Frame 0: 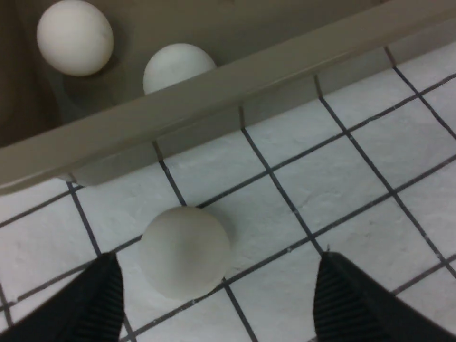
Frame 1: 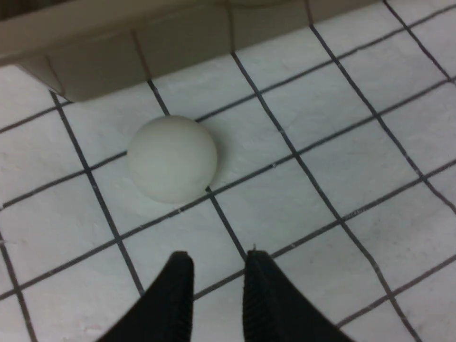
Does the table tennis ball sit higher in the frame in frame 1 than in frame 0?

Yes

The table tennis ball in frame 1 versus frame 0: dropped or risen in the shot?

Risen

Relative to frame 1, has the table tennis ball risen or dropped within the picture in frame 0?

Dropped

